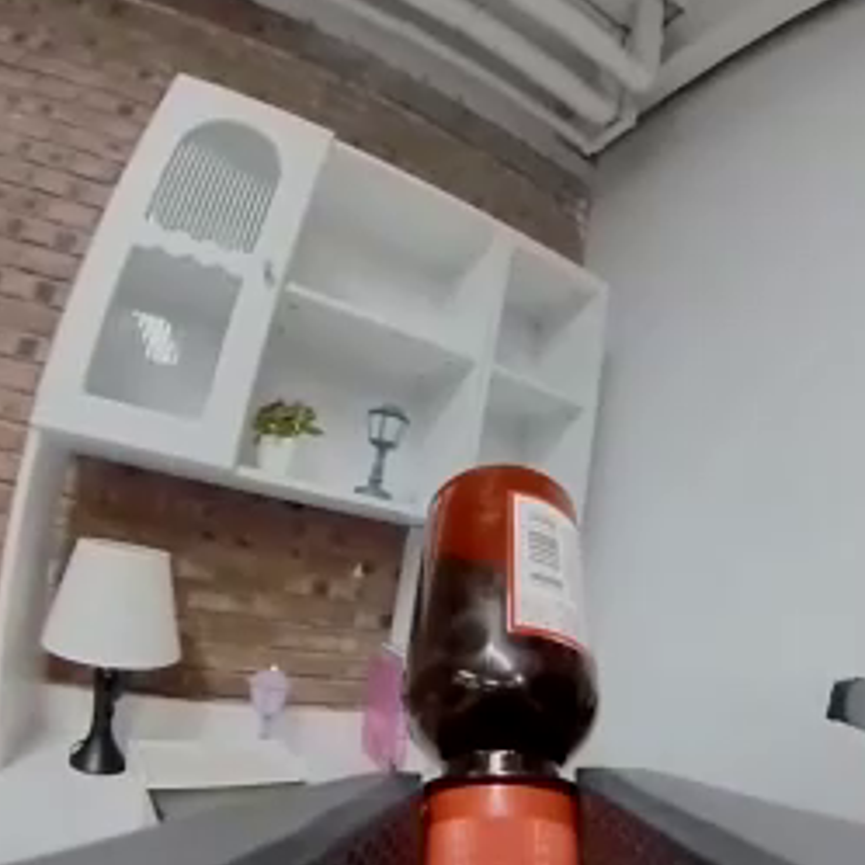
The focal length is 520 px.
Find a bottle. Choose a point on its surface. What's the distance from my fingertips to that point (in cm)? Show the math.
Where the fingertips would meet: pixel (536, 741), depth ≈ 11.0 cm
Bottle: pixel (505, 699), depth ≈ 10.7 cm
Ahead = object depth - fingertip depth = 10.7 - 11.0 = -0.3 cm
Right of the fingertips ≈ -0.7 cm
Down from the fingertips ≈ -1.1 cm
Distance = √(ahead² + right² + down²) = √((-0.3)² + (-0.7)² + (-1.1)²) = 1.3 cm
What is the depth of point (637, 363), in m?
1.345
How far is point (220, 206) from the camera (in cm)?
74.0
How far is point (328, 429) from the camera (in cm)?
108.9
